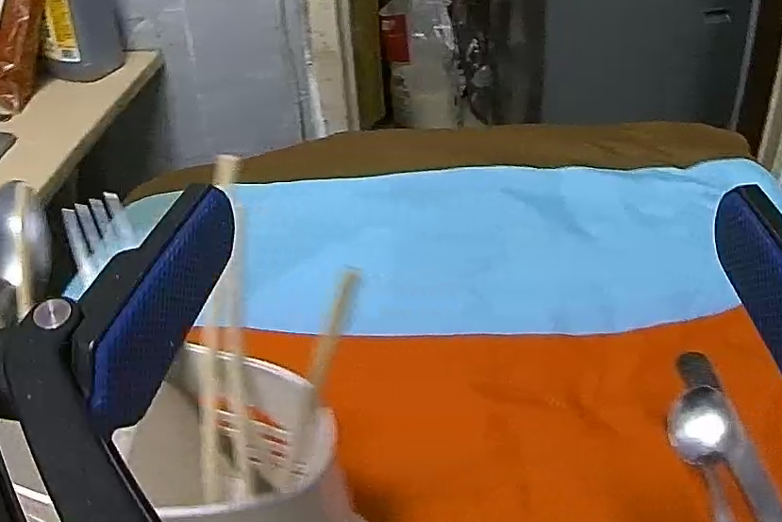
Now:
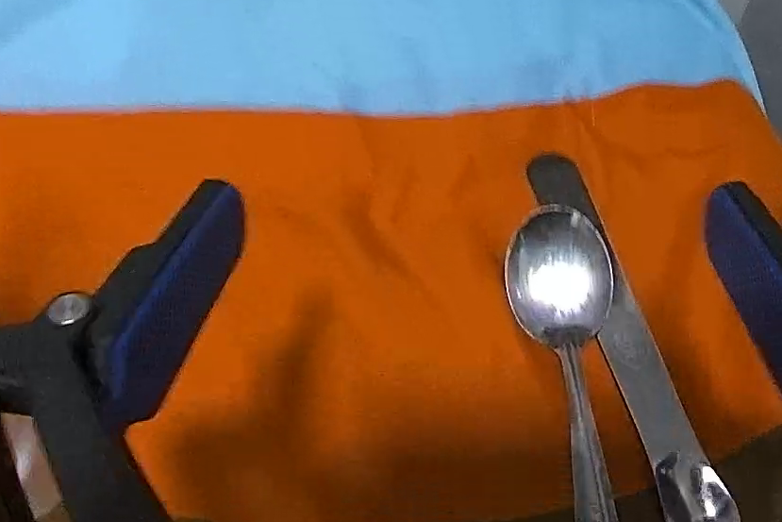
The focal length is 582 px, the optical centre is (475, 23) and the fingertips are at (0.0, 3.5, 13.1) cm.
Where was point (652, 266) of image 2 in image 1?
[761, 418]
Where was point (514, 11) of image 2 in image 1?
[661, 257]
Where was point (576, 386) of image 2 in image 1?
[716, 487]
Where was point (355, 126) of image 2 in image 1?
[565, 343]
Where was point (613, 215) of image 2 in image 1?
[734, 389]
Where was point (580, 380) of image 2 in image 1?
[718, 483]
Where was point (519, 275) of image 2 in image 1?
[678, 427]
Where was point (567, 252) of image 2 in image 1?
[706, 411]
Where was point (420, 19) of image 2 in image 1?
[598, 266]
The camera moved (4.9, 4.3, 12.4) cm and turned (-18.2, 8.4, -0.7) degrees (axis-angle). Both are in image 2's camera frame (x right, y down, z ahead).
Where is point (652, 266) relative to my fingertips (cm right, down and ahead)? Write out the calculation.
Match in image 1: (761, 418)
Lens distortion: too large to triangulate
Depth ≈ 18.5 cm
Right of the camera ≈ 6.2 cm
Down from the camera ≈ 8.5 cm
From the fingertips = (right, down, depth) − fingertips = (6.2, 8.5, 18.5) − (0.0, 3.5, 13.1) = (6.2, 5.0, 5.4) cm
Would closing now pinch that exact spot? no
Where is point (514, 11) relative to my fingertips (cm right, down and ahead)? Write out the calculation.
Match in image 1: (661, 257)
Lens distortion: too large to triangulate
Depth ≈ 27.7 cm
Right of the camera = (x − centre x) × depth / focal length = (514 − 475) × 27.7 / 582 = 1.9 cm
Down from the camera = (y − centre y) × depth / focal length = (11 − 23) × 27.7 / 582 = -0.6 cm
From the fingertips = (right, down, depth) − fingertips = (1.9, -0.6, 27.7) − (0.0, 3.5, 13.1) = (1.9, -4.1, 14.6) cm
Would closing now pinch that exact spot? no
